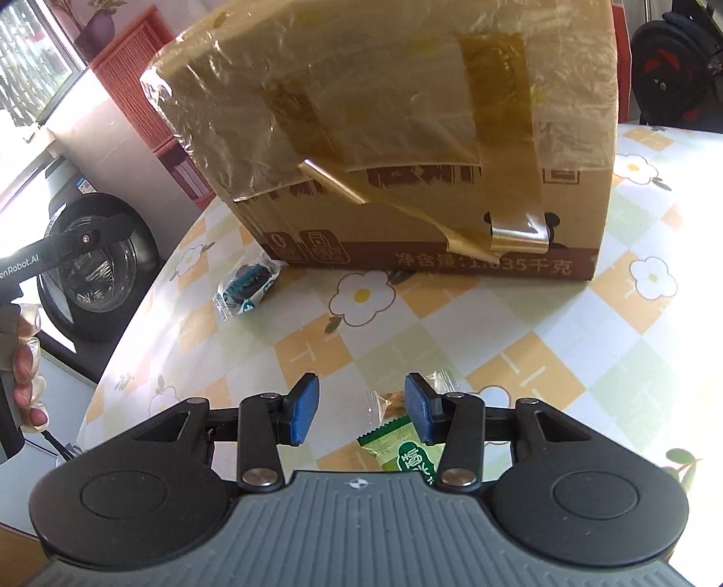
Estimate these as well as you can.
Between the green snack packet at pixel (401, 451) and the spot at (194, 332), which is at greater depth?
spot at (194, 332)
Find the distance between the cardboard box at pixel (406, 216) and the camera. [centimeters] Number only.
21.6
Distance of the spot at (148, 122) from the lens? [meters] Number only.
0.559
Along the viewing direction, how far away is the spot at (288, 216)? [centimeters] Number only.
26.0
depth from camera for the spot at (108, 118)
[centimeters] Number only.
78.2
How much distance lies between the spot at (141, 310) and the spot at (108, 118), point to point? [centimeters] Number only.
88.4
